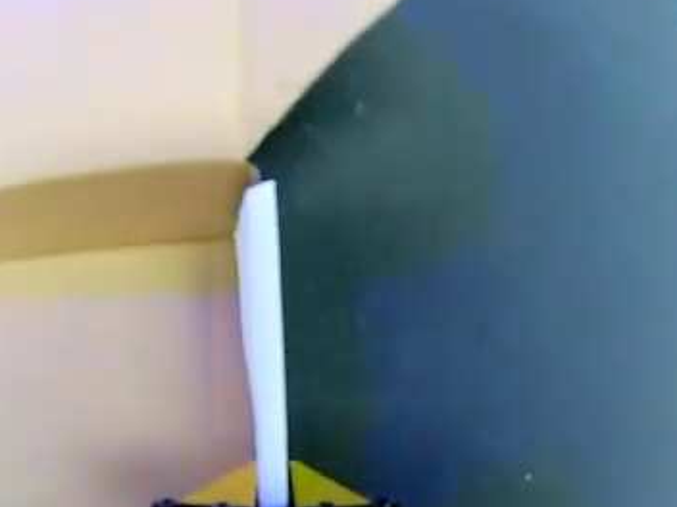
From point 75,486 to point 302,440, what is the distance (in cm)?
7.3

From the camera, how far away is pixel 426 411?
118 millimetres

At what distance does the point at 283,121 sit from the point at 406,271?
2.45 inches

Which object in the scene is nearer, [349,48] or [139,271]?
[139,271]

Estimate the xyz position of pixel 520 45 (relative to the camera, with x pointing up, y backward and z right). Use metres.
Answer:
(0.102, -0.162, 0.091)

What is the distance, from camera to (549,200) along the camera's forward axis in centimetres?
14.4

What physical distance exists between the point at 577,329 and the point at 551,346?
17 mm

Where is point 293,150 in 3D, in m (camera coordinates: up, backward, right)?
(0.033, -0.126, -0.014)

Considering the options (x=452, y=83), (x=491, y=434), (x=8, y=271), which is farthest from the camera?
(x=452, y=83)

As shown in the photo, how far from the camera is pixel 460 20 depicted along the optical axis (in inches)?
6.18

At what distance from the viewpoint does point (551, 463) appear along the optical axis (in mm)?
124

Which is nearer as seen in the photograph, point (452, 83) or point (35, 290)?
point (35, 290)

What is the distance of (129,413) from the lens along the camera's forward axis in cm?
9.6

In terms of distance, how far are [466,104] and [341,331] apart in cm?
9.9

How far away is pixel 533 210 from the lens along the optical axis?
5.56 inches

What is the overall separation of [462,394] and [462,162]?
79 millimetres

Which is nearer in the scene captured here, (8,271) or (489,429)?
(8,271)

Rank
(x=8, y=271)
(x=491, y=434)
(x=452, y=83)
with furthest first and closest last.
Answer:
1. (x=452, y=83)
2. (x=491, y=434)
3. (x=8, y=271)

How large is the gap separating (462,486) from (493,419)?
0.082ft

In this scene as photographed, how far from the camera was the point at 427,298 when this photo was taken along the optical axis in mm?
125

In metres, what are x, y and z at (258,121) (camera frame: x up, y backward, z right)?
(0.044, -0.125, -0.025)

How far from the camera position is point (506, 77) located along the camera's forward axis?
6.05 inches

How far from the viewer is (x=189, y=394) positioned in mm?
101
